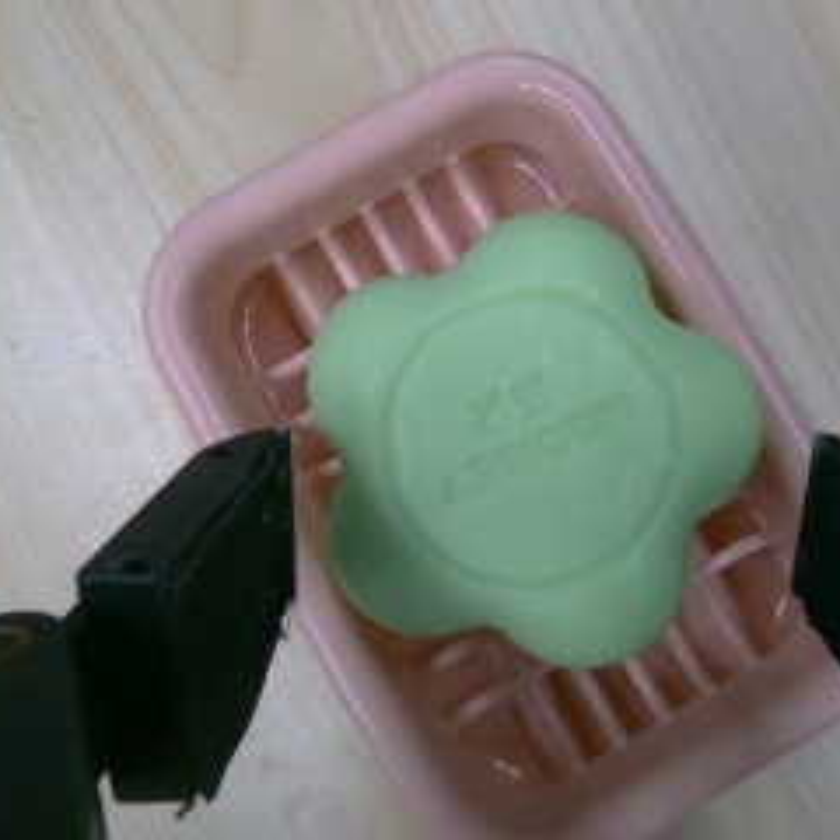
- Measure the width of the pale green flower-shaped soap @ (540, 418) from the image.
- 6 centimetres
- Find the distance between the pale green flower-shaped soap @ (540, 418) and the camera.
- 10 centimetres
